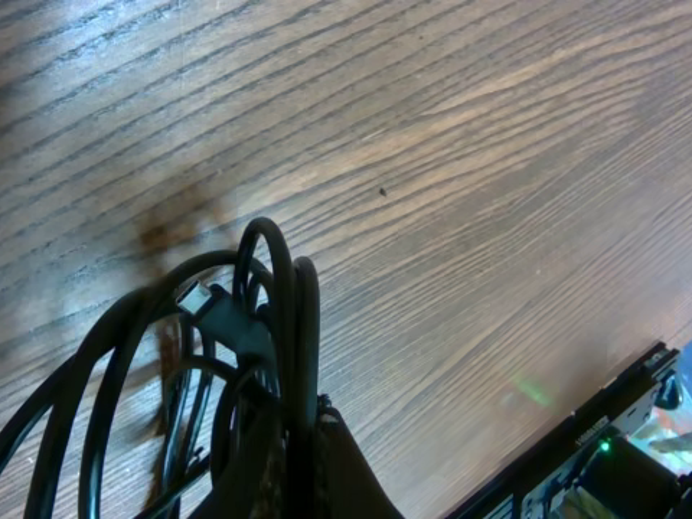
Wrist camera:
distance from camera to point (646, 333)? It's roughly 19.7 inches from the lens.
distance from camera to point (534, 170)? It's roughly 10.6 inches from the lens.
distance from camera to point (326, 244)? It's roughly 8.2 inches from the lens.
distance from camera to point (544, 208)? It's roughly 11.5 inches from the lens.
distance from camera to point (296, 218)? It's roughly 7.6 inches from the lens.
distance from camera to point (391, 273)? It's roughly 9.4 inches from the lens.
